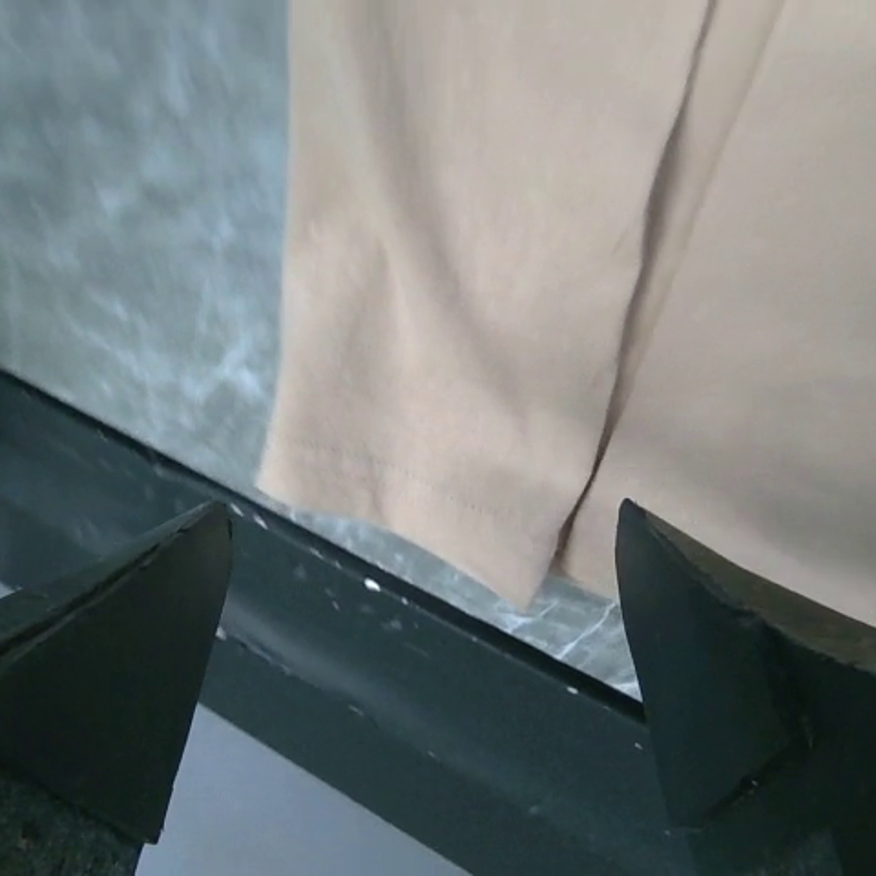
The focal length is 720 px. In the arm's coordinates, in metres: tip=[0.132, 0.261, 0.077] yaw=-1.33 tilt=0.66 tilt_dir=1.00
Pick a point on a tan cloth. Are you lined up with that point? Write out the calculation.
Tan cloth: at (792, 314)
Where the gripper would land, going straight down: (546, 409)
Gap right in the image ≈ 0.059 m
Gap up in the image ≈ 0.034 m
Image right, in the arm's axes = (cos(yaw), sin(yaw)) = (cos(-1.33), sin(-1.33)) = (0.238, -0.971)
Image up, in the arm's axes = (-sin(yaw), cos(yaw)) = (0.971, 0.238)
Move = gap right × image right + gap up × image up = 0.059 × (0.238, -0.971) + 0.034 × (0.971, 0.238) = (0.047, -0.049) m
Target = tip + move = (0.132, 0.261) + (0.047, -0.049) = (0.179, 0.212) m
Distance to move = √(0.047² + (-0.049)²) = 0.068 m
Lined up (within 0.02 m)? 0.068 ≥ 0.02, so no
